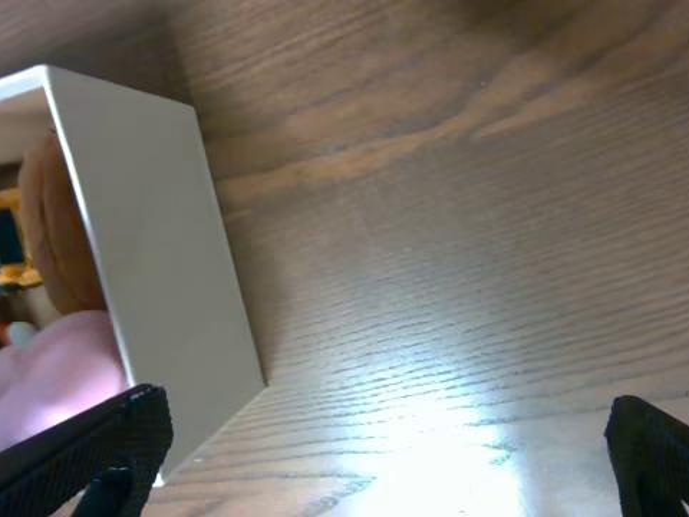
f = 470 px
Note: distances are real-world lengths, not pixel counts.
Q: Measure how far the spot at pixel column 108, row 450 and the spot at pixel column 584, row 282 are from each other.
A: Approximately 237 millimeters.
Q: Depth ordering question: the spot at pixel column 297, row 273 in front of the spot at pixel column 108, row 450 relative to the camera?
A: No.
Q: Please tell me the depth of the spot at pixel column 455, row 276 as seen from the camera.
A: Approximately 264 millimeters.
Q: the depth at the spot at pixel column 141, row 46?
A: Approximately 302 millimeters.
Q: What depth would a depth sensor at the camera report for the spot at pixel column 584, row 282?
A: Approximately 244 millimeters.
